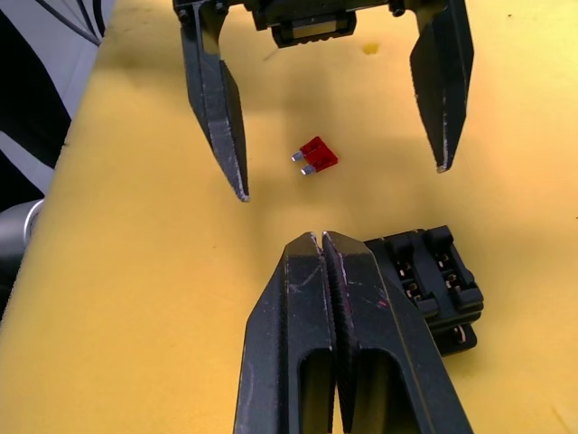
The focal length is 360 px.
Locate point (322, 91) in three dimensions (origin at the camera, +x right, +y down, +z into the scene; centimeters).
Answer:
(2.0, -7.2, 20.6)

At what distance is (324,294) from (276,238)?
3.67 inches

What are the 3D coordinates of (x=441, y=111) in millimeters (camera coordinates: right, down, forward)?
(56, -37, 126)

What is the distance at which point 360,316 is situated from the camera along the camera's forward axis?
64 millimetres

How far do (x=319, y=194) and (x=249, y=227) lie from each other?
0.124ft

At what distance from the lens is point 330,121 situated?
195 millimetres

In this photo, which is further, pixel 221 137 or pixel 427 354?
pixel 221 137

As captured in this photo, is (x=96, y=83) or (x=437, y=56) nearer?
(x=437, y=56)

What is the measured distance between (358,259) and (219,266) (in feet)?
0.296

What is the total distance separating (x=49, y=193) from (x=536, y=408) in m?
0.231

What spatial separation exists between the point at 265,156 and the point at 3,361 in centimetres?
14.1

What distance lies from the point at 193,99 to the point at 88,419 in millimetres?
121

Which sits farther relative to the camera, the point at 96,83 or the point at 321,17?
the point at 96,83

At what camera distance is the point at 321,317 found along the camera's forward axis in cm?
6.3

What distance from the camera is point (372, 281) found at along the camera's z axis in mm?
71

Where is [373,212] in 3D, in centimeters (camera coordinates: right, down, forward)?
(4.1, -0.1, 16.9)

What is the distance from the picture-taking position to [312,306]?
6.5cm

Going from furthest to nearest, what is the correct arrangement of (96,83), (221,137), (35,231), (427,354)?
(96,83)
(35,231)
(221,137)
(427,354)

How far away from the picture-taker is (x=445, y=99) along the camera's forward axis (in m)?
0.124

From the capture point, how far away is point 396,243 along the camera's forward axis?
0.139m

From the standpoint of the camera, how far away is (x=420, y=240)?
14.1cm

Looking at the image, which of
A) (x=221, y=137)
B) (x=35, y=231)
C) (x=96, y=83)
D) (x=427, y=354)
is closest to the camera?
(x=427, y=354)

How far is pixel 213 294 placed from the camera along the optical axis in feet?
0.484
